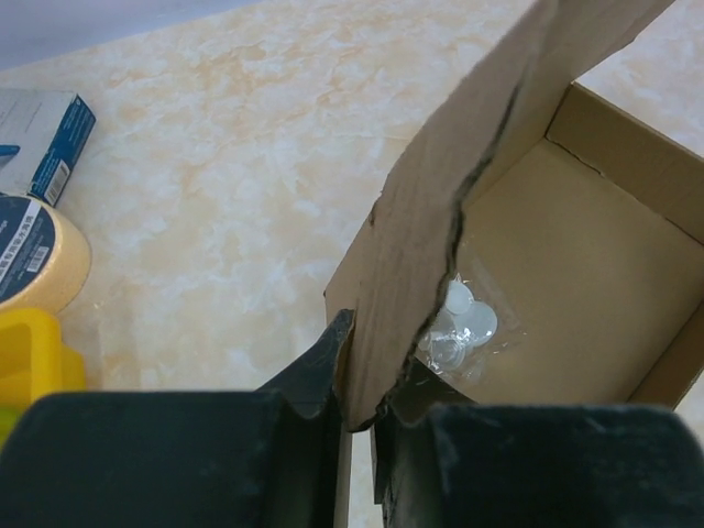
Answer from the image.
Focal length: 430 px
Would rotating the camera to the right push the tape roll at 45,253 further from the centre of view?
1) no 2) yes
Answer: 2
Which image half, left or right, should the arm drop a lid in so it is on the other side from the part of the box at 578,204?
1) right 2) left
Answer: 2
